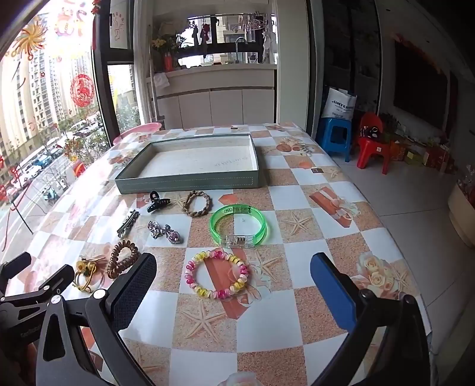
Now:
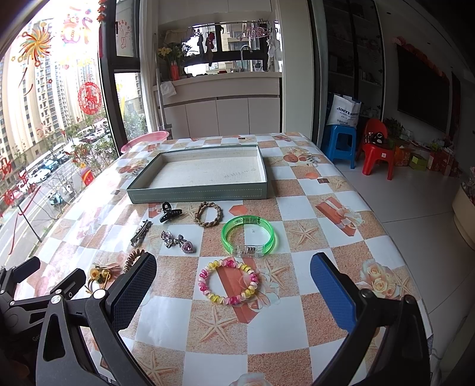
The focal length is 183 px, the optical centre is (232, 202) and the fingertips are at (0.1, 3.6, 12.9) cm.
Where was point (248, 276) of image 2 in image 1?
[237, 268]
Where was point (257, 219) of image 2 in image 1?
[247, 208]
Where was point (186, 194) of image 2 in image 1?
[174, 182]
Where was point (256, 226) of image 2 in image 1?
[246, 215]
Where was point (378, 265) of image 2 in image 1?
[375, 258]
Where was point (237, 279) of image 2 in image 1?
[226, 271]
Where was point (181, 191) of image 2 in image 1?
[169, 180]
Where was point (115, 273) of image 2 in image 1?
[101, 266]
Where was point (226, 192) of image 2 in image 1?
[215, 180]
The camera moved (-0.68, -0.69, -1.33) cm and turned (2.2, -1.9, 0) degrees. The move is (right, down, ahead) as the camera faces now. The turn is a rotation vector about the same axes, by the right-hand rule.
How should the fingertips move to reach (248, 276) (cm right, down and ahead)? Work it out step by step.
In image 1: (237, 268)
Lens distortion: small
With the camera's turn undone = (237, 268) rotated by (-2.2, 1.9, 0) degrees = (243, 276)
Parallax in x = 243 - 248 = -5 px, too small to triangulate
Depth by eye ≈ 21.8 cm
Right of the camera ≈ 1.9 cm
Down from the camera ≈ 9.3 cm
From the fingertips = (right, down, depth) - fingertips = (1.9, 9.3, 21.8) - (0.1, 3.6, 12.9) = (1.8, 5.7, 8.9) cm
Would closing now pinch that exact spot? no
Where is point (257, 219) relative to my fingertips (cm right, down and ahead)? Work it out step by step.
In image 1: (247, 208)
Lens distortion: small
With the camera's turn undone = (247, 208) rotated by (-2.2, 1.9, 0) degrees = (253, 215)
Parallax in x = 253 - 257 = -4 px, too small to triangulate
Depth by eye ≈ 28.6 cm
Right of the camera = (x - centre x) * depth / focal length = (257 - 232) * 28.6 / 183 = 3.9 cm
Down from the camera = (y - centre y) * depth / focal length = (219 - 202) * 28.6 / 183 = 2.7 cm
From the fingertips = (right, down, depth) - fingertips = (3.9, 2.7, 28.6) - (0.1, 3.6, 12.9) = (3.8, -0.9, 15.7) cm
Would closing now pinch that exact spot? no
